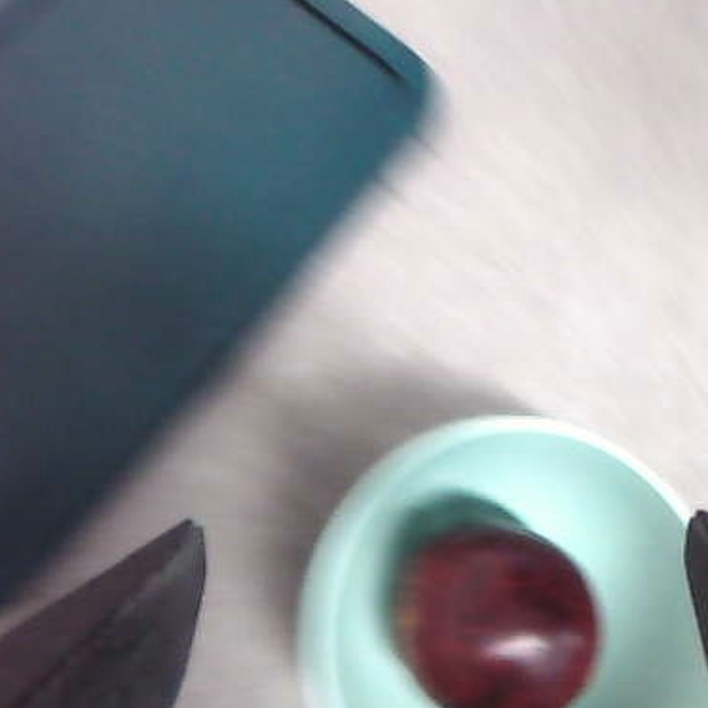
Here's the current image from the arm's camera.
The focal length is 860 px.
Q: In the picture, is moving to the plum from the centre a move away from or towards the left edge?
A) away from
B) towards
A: A)
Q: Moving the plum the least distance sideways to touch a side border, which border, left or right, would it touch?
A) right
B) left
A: A)
